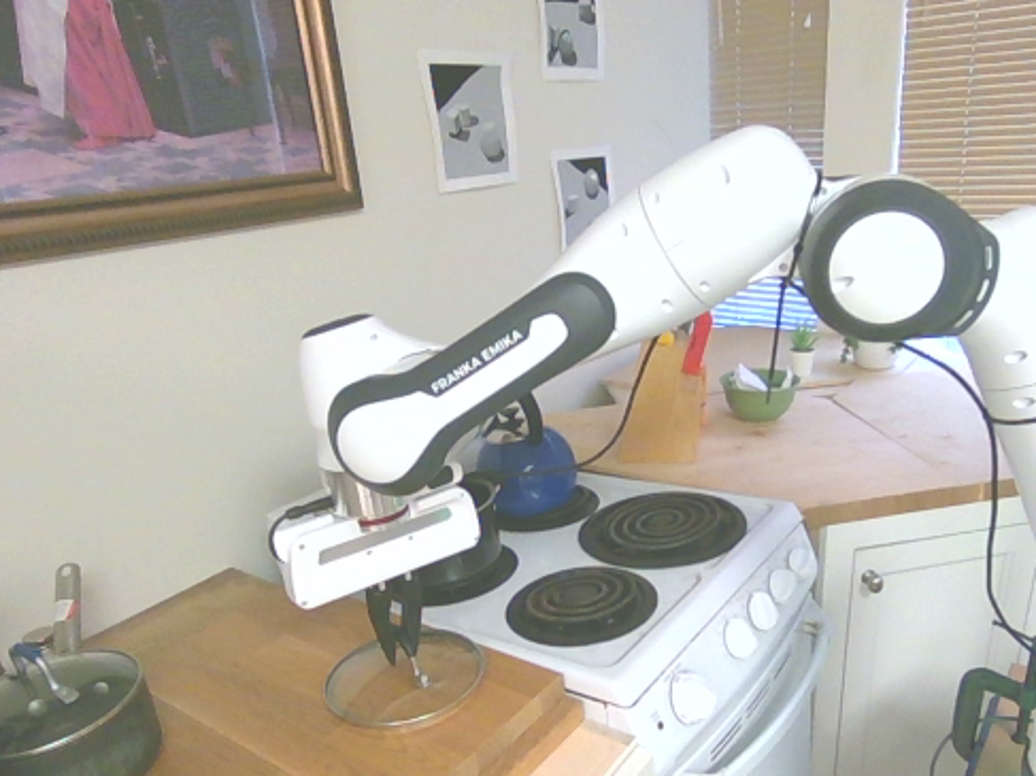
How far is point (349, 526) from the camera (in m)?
0.802
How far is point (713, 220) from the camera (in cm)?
59.1
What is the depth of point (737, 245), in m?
0.598
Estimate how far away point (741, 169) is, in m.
0.582
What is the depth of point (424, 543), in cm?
85.2
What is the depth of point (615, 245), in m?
0.619
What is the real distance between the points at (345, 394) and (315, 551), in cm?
19.5
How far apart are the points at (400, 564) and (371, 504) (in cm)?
8.5
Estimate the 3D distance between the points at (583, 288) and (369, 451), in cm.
20.8
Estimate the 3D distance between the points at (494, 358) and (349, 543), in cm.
28.3
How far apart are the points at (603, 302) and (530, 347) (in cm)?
6.2
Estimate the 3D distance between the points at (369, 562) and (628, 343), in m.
0.350
